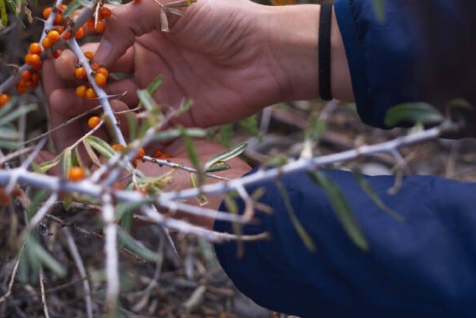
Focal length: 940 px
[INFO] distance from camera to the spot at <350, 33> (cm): 53.4
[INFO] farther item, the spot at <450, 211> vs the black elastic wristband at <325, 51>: black elastic wristband at <325, 51>
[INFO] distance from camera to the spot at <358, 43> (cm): 53.1
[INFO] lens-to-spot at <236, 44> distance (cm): 54.1
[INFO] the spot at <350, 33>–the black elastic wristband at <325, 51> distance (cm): 2.1
